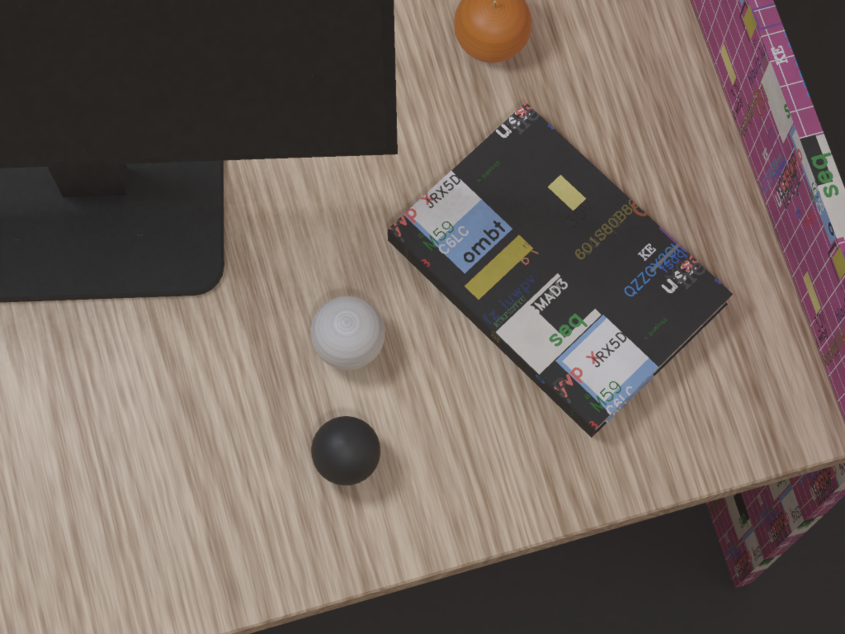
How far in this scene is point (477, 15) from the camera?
161.0 cm

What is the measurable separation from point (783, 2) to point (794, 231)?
910 mm

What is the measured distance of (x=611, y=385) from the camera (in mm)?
1546

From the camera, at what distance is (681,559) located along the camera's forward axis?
7.177 feet

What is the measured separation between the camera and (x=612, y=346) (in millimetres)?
1556

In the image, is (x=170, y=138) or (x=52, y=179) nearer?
(x=170, y=138)

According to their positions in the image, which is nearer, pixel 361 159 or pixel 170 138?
pixel 170 138

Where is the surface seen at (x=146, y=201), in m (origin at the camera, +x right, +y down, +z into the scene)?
(-0.238, -0.100, 1.613)

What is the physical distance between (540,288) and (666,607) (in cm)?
72.4

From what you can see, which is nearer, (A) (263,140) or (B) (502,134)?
(A) (263,140)

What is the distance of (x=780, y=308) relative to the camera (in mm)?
1596

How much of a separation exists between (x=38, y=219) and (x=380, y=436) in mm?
350

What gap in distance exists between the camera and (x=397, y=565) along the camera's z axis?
153.1 cm

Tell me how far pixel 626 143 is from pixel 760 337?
0.680 feet

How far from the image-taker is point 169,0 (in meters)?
1.249

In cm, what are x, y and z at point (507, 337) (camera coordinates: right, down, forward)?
(7.0, 1.7, 155.8)

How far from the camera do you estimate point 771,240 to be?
161.5cm
